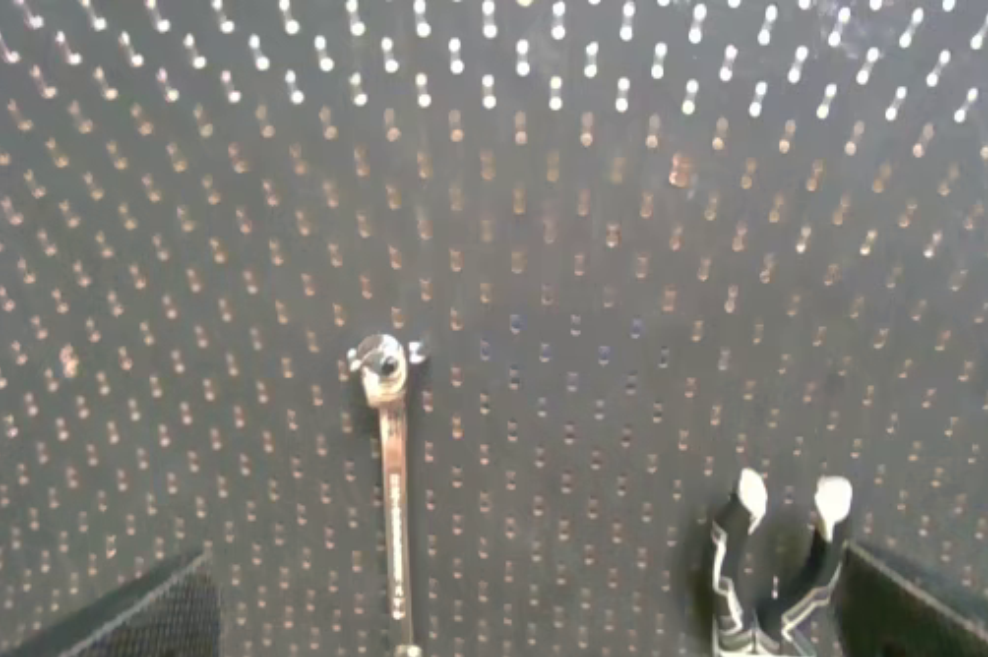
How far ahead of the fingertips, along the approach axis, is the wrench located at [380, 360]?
Around 16.7 cm to go.
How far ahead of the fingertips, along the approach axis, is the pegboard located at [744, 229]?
Around 18.7 cm to go.
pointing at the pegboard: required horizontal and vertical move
Move 8.0 cm to the right and 0.6 cm up.
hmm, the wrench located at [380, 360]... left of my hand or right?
Left, I think.
